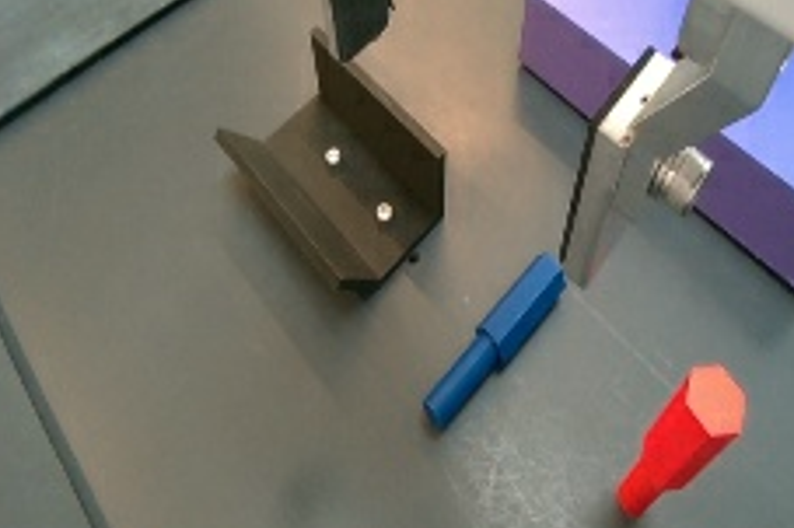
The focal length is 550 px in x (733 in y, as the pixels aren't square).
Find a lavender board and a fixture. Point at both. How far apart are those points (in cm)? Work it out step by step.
Lavender board: at (596, 8), depth ≈ 36.6 cm
Fixture: at (344, 176), depth ≈ 36.5 cm
Difference across the image ≈ 18.9 cm
Depth difference = 36.6 − 36.5 = 0.1 cm
Distance = √(difference across the image² + depth difference²) = √(18.9² + 0.1²) = 18.9 cm
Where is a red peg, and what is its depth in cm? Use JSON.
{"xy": [680, 445], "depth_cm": 21.2}
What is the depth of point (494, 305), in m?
0.314
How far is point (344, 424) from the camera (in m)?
0.300
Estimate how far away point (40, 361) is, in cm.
31.6
